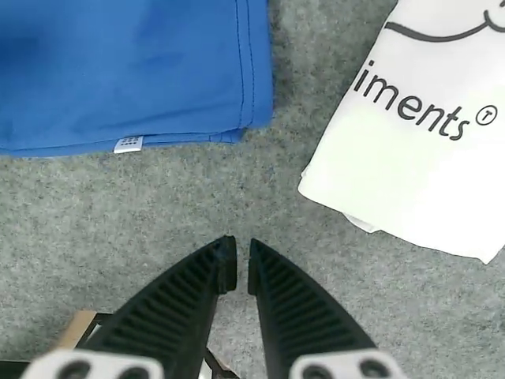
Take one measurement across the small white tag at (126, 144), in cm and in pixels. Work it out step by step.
True span ≈ 1.8 cm
Opposite edges: (114, 146), (143, 143)
Apparent span = √((143 − 114)² + (146 − 143)²) = 29 px
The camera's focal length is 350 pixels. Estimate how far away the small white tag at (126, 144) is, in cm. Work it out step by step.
Depth = focal length × true span ÷ apparent span = 350 × 1.8 ÷ 29 = 21.7 cm
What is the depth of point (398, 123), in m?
0.201
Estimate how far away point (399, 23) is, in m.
0.186
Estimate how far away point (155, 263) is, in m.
0.249
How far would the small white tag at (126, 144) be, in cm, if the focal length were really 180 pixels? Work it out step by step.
Depth = focal length × true span ÷ apparent span = 180 × 1.8 ÷ 29 = 11.2 cm
